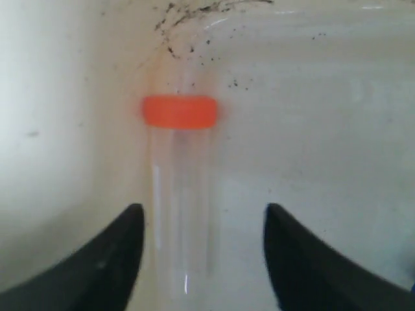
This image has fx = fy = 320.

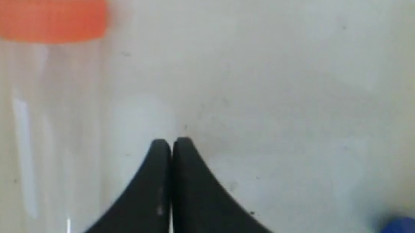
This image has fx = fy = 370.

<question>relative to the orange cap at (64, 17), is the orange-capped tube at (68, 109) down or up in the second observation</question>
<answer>Down</answer>
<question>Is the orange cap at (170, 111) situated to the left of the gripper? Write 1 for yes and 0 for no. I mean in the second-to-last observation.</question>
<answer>1</answer>
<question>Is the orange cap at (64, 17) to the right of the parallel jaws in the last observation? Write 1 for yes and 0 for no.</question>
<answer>0</answer>
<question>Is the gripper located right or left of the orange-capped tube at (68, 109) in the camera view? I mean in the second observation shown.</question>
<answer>Right</answer>
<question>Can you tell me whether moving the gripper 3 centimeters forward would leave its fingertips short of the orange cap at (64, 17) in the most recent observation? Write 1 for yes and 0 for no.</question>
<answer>0</answer>
